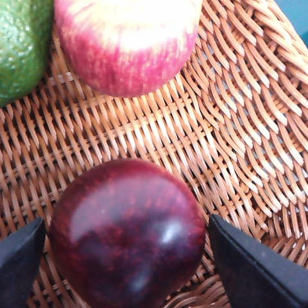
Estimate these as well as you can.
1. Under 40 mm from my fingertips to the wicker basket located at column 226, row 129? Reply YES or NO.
NO
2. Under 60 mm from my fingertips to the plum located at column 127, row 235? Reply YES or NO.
YES
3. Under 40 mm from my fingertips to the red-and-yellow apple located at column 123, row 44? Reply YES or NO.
NO
